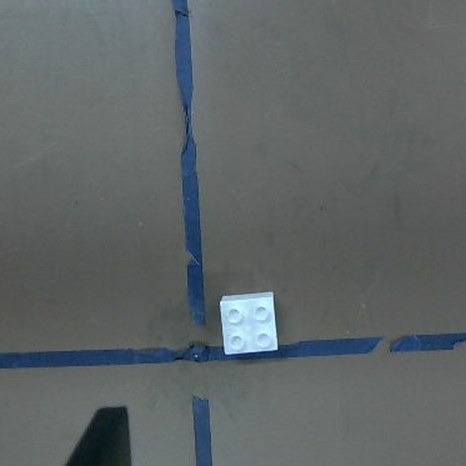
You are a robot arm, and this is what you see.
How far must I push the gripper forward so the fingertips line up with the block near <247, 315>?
~7.1 inches
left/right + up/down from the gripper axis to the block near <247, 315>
0.8 inches to the left, 1.0 inches down
